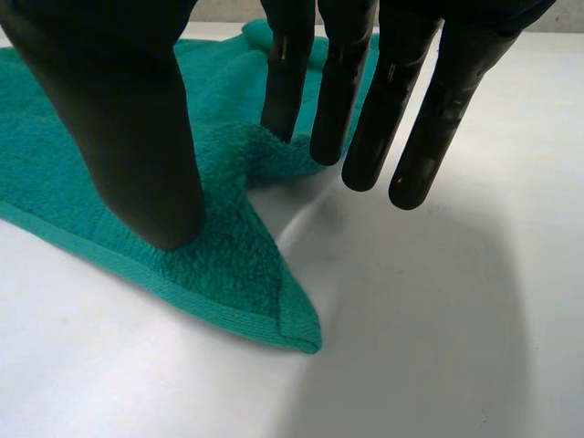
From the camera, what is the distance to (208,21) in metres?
0.77
